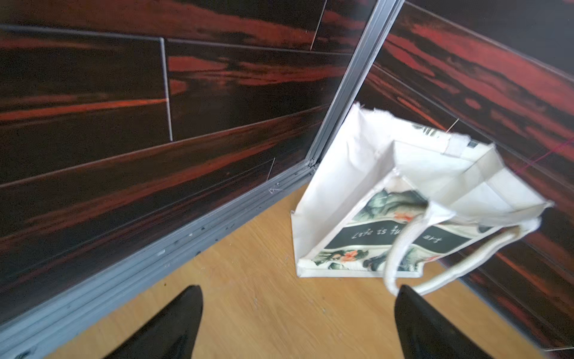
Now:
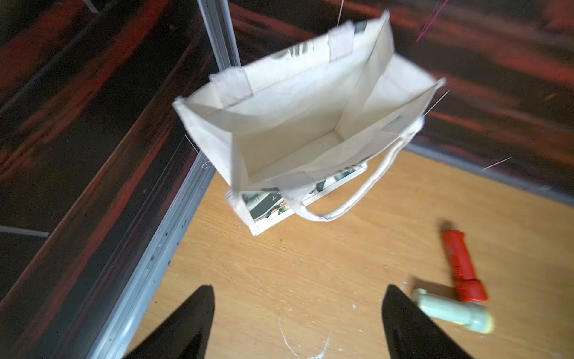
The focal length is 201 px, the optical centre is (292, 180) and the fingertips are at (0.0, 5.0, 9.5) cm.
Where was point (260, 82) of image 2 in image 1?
[396, 135]
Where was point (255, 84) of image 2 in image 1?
[395, 134]
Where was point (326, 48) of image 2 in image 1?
[445, 143]
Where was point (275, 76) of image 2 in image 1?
[407, 138]
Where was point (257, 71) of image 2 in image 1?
[400, 126]
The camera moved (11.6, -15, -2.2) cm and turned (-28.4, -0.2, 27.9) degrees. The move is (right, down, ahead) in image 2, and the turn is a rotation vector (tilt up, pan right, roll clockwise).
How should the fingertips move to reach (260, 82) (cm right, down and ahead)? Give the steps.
Match in image 1: (396, 135)
Lens distortion: small
Corrected for the turn = (396, 135) rotated by (28.4, 0.2, -27.9) degrees = (361, -61)
Shift in y = -61 − 82 = -143 px
Pixels from centre = -61 − 180 = -241 px
Depth = (focal length × move down − pixels from centre × move ahead) / shift = (201 × (-15) − (-241) × (-2.2)) / (-143) = (-3015 − 530.2) / (-143) = -3545.2 / (-143) = 24.8 cm
Right of the camera ≈ -3.9 cm
Down from the camera ≈ -11.3 cm
From the fingertips = (right, down, depth) − fingertips = (-3.9, -11.3, 24.8) − (0.0, 5.0, 9.5) = (-3.9, -16.3, 15.3) cm
Would the fingertips close on that exact spot? no
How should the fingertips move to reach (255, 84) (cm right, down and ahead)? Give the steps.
Match in image 1: (395, 134)
Lens distortion: small
Corrected for the turn = (395, 134) rotated by (28.4, 0.2, -27.9) degrees = (359, -62)
Shift in y = -62 − 84 = -146 px
Pixels from centre = -62 − 180 = -242 px
Depth = (focal length × move down − pixels from centre × move ahead) / shift = (201 × (-15) − (-242) × (-2.2)) / (-146) = (-3015 − 532.4) / (-146) = -3547.4 / (-146) = 24.3 cm
Right of the camera ≈ -4.4 cm
Down from the camera ≈ -10.9 cm
From the fingertips = (right, down, depth) − fingertips = (-4.4, -10.9, 24.3) − (0.0, 5.0, 9.5) = (-4.4, -15.9, 14.8) cm
Would the fingertips close on that exact spot? no
